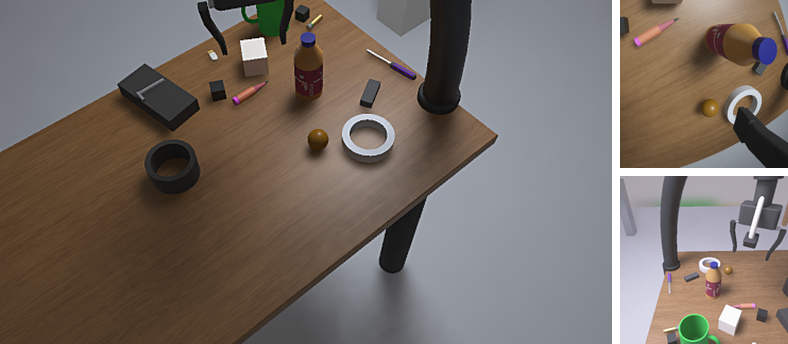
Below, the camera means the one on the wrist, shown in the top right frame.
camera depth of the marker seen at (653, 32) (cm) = 21
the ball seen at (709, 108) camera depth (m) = 0.29
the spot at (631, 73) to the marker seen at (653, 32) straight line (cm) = 10
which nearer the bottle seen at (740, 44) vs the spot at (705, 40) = bottle seen at (740, 44)
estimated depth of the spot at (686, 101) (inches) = 12
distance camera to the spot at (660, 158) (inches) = 15
